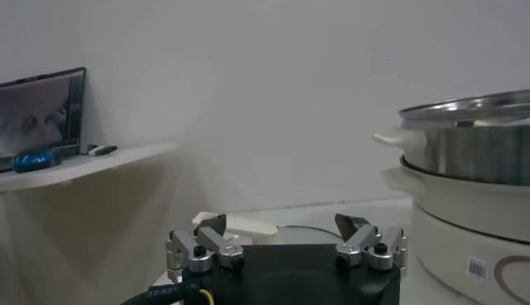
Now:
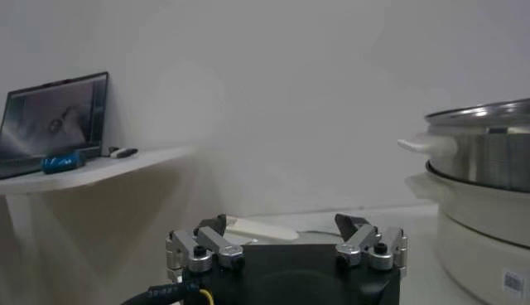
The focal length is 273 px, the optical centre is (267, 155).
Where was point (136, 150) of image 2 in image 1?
[115, 147]
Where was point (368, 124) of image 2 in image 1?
[349, 119]
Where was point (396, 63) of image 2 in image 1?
[375, 59]
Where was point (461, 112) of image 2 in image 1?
[434, 107]
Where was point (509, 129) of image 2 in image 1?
[475, 122]
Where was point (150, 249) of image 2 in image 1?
[133, 247]
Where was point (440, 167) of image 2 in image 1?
[413, 160]
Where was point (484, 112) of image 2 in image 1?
[455, 107]
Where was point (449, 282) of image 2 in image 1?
[422, 270]
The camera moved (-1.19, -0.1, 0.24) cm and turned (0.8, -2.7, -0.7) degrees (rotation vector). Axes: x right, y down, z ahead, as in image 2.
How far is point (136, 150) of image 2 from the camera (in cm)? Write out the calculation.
Same point in image 1: (115, 147)
Lens distortion: small
Corrected for the turn = (115, 147) rotated by (-0.8, 2.7, 0.7) degrees = (132, 149)
Disparity in x = 132 − 136 = -4 px, too small to triangulate
Depth ≈ 61.7 cm
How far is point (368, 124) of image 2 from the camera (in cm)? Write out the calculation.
Same point in image 1: (349, 119)
Lens distortion: small
Corrected for the turn = (349, 119) rotated by (-0.8, 2.7, 0.7) degrees = (364, 123)
Disparity in x = 364 − 368 = -4 px, too small to triangulate
Depth ≈ 64.8 cm
